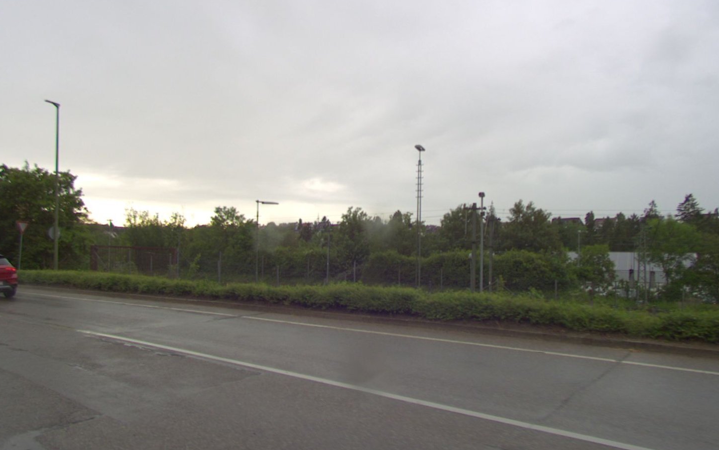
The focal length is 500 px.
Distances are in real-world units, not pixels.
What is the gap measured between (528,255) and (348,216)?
29014 millimetres

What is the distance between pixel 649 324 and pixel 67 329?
35.0ft

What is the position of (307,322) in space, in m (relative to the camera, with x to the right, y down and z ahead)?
(-1.11, 2.03, 10.55)

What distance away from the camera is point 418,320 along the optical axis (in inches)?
405

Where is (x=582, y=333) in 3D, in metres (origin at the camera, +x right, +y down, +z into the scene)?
(3.72, 1.76, 8.30)

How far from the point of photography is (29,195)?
2908cm

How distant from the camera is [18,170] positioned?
29.5 meters

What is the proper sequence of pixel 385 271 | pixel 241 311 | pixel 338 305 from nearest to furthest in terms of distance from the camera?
pixel 338 305
pixel 241 311
pixel 385 271

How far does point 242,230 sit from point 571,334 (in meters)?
69.5

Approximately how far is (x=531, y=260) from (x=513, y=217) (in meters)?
10.5

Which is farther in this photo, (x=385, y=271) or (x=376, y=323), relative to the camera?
(x=385, y=271)

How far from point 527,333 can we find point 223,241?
7224 cm

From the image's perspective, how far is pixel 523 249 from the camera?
60383 millimetres

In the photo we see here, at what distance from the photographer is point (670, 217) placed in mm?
49676

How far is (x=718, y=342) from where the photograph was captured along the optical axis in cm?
736

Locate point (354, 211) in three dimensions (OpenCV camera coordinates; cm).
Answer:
(-75, -185, 7283)

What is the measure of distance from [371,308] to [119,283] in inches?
427

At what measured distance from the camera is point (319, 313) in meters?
11.5

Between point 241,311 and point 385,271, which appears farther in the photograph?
point 385,271

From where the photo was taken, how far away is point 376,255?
61150 millimetres

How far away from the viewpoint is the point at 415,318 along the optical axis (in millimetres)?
10286

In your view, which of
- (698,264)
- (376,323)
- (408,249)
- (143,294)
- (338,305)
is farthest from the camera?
(408,249)
